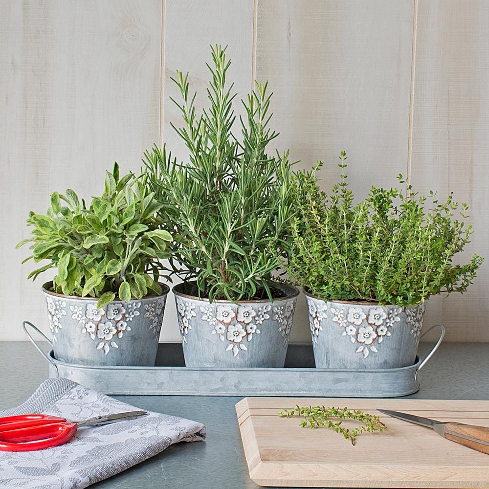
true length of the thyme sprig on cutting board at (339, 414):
10.1 cm
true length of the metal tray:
37.9 cm
